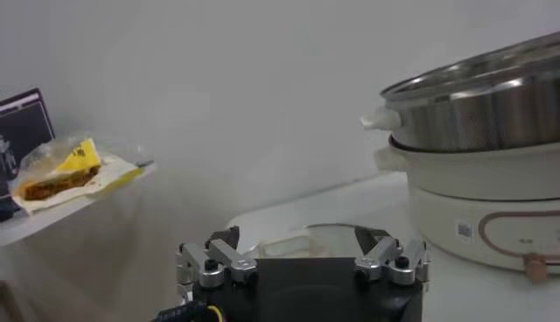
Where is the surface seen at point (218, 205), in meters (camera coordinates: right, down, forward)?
(-0.175, 0.112, 0.779)

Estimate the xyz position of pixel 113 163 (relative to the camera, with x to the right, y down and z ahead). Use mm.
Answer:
(-350, -1, 590)

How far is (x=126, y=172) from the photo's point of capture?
20.23 inches

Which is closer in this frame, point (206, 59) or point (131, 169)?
point (131, 169)

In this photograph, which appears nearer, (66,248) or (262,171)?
(262,171)

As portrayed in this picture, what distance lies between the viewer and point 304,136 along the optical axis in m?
0.711

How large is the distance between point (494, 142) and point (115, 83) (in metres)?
0.778

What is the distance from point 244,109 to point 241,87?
52 mm

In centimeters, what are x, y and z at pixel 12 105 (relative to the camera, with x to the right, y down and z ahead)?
(-66.9, -14.4, 70.6)

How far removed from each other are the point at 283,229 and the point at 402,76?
0.439 metres

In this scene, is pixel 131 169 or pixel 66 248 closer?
pixel 131 169

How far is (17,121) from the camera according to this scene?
2.320ft

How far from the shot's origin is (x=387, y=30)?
2.079 ft

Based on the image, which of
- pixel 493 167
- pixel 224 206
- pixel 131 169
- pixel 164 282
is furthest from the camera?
pixel 164 282

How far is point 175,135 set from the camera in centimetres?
73.5

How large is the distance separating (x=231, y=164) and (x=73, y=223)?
52.1cm

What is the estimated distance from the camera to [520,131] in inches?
10.13

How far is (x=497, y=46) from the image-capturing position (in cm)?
62.4

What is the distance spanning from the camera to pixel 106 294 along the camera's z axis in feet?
2.926

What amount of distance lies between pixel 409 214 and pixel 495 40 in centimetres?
44.9

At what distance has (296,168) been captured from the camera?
0.734m

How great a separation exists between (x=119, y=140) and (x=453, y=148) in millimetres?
630

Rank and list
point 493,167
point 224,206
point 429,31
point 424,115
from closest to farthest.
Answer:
point 493,167 → point 424,115 → point 429,31 → point 224,206
